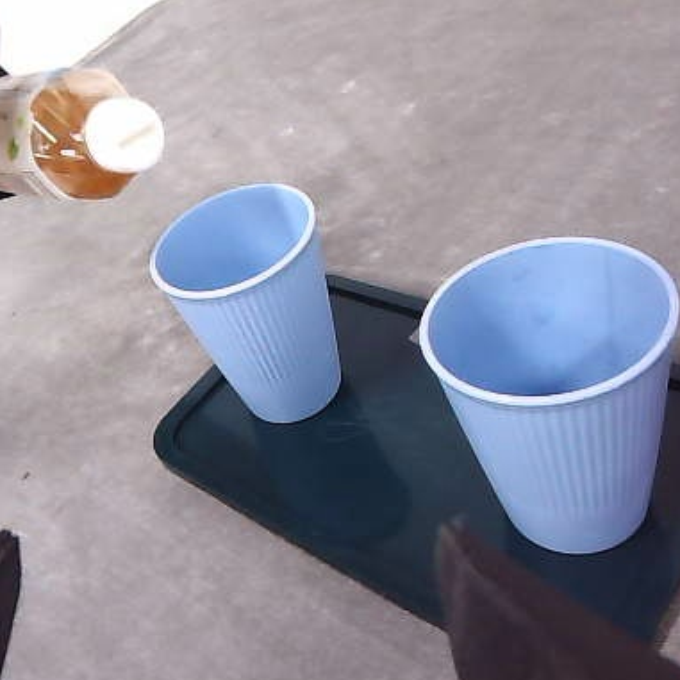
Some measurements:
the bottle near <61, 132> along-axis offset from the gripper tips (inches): 8.0
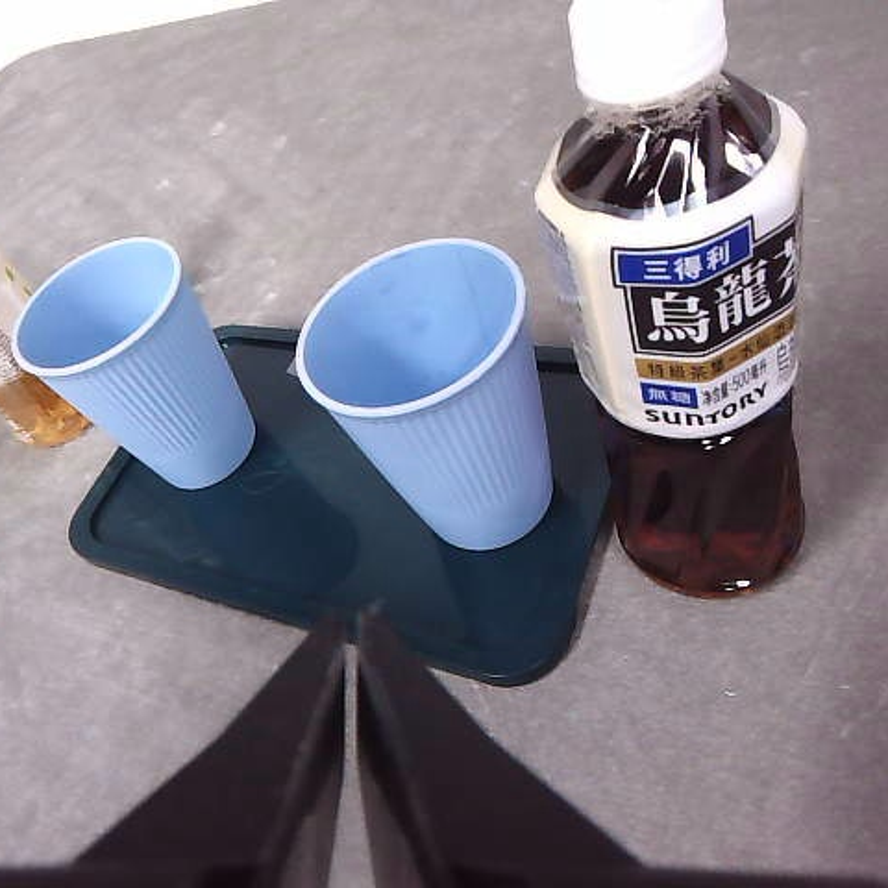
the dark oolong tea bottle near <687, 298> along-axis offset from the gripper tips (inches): 3.4
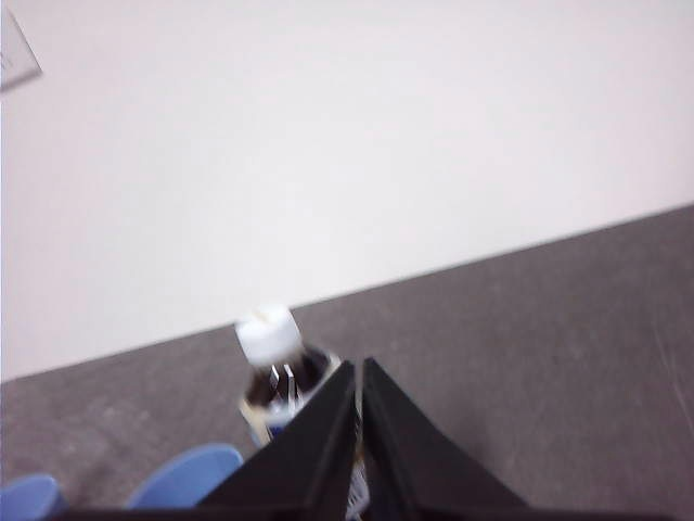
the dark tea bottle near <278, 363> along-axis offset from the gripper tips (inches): 4.5
